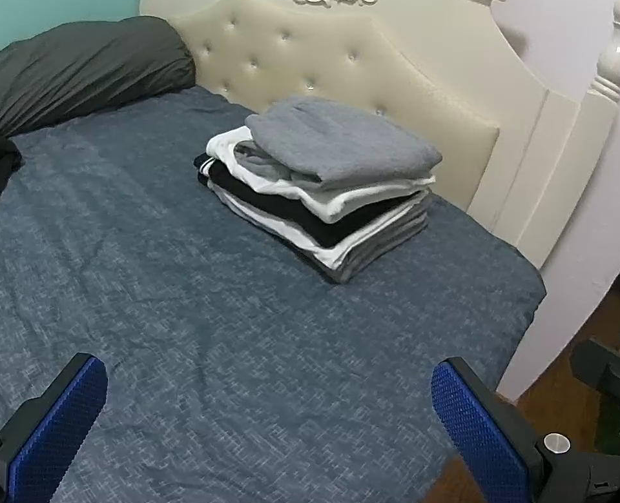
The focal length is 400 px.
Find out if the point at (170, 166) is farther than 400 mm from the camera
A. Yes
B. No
A. Yes
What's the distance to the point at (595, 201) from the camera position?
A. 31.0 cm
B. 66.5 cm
B. 66.5 cm
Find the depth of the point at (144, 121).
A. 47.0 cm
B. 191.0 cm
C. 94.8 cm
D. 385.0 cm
C. 94.8 cm
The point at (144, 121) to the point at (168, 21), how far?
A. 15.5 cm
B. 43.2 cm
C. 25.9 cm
B. 43.2 cm
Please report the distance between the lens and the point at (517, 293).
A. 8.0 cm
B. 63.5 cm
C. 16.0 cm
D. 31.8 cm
B. 63.5 cm
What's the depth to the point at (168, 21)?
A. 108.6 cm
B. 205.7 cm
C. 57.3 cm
A. 108.6 cm
